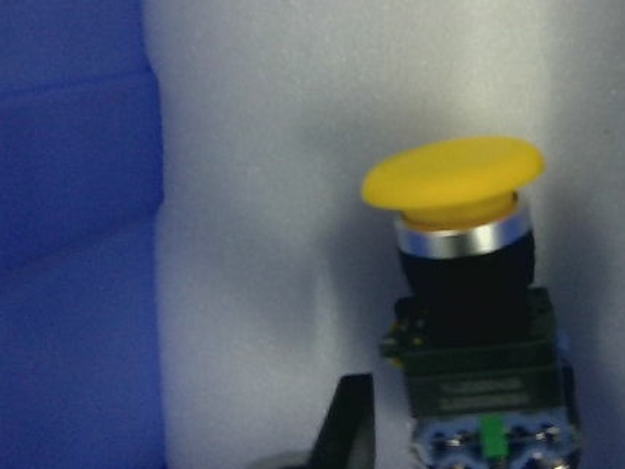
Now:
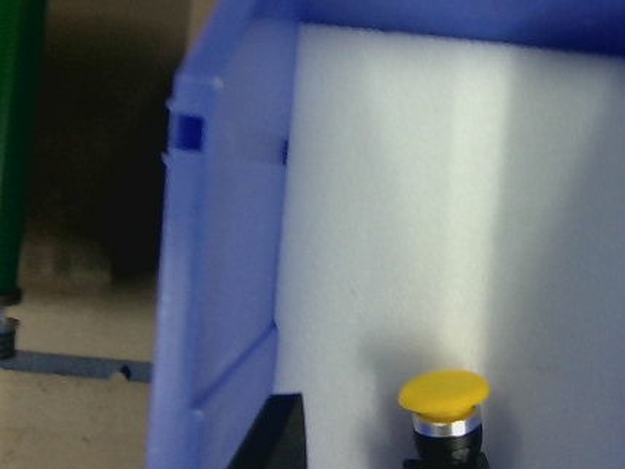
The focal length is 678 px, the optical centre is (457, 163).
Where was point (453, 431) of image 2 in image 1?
[473, 246]
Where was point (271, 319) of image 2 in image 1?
[141, 57]
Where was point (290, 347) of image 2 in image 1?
[184, 105]
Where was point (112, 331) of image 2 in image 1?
out of view
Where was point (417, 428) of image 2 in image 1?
[403, 245]
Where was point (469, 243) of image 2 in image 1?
out of view
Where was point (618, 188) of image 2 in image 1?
out of view
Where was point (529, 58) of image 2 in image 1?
out of view
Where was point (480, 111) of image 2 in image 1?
out of view
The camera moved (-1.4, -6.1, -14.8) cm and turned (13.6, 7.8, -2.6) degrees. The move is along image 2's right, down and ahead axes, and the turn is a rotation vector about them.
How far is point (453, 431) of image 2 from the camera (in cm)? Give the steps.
Match in image 1: (473, 246)
Lens distortion: small
Corrected for the turn = (473, 246) rotated by (-13.6, -7.8, 2.6) degrees = (370, 417)
Shift in x = 370 - 453 = -83 px
Pixels from centre = 370 - 457 = -87 px
Depth = (focal length · move right - pixels from centre · move ahead) / shift = (678 · (-1.4) - (-87) · (-14.8)) / (-83) = (-949.2 - 1287.6) / (-83) = -2236.8 / (-83) = 26.9 cm
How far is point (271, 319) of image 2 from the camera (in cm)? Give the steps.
Match in image 1: (141, 57)
Lens distortion: small
Corrected for the turn = (141, 57) rotated by (-13.6, -7.8, 2.6) degrees = (27, 200)
Shift in x = 27 - 271 = -244 px
Pixels from centre = 27 - 457 = -430 px
Depth = (focal length · move right - pixels from centre · move ahead) / shift = (678 · (-1.4) - (-430) · (-14.8)) / (-244) = (-949.2 - 6364) / (-244) = -7313.2 / (-244) = 30.0 cm
